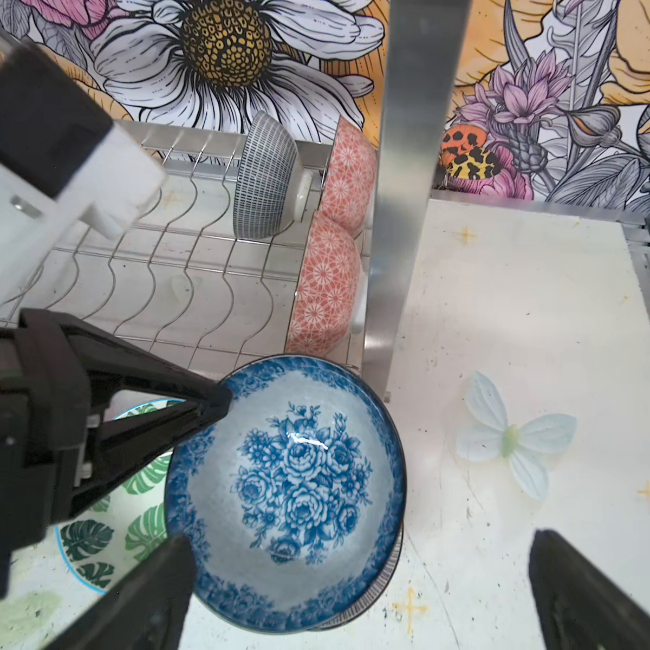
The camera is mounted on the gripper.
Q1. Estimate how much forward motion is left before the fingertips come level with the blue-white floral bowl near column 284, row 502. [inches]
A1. 3.6 inches.

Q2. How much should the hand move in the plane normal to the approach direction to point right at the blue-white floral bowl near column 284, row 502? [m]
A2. 0.044 meters left, 0.086 meters down.

